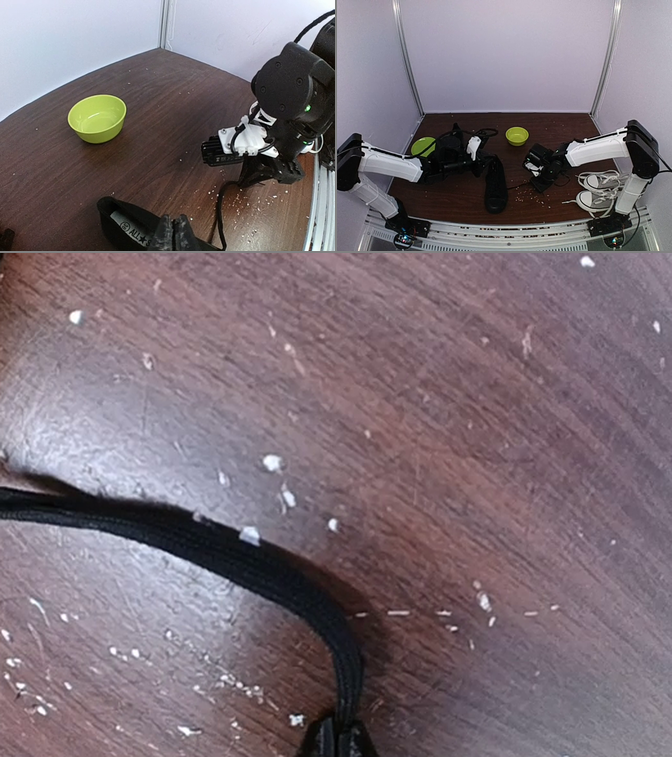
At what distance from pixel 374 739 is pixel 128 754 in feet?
0.221

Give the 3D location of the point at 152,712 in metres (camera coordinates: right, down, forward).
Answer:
(-0.045, 0.052, 0.094)

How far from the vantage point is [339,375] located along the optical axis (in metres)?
0.078

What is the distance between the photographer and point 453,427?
0.079m

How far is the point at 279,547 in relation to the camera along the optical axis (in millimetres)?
85

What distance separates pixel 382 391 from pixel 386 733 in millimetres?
76

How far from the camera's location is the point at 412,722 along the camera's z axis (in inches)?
3.62

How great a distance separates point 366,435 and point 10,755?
0.498 ft

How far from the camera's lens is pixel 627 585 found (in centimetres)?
8.5

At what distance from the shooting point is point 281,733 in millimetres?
93

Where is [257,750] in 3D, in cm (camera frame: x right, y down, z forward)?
(-1.9, 6.0, 9.5)

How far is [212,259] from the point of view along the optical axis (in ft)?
0.243

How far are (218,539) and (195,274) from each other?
5.3 cm

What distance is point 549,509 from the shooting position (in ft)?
0.269

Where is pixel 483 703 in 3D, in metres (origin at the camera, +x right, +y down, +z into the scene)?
(0.034, 0.046, 0.091)

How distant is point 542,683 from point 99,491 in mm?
109

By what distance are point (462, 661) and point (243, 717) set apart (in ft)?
0.170

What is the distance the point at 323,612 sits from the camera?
0.086 m
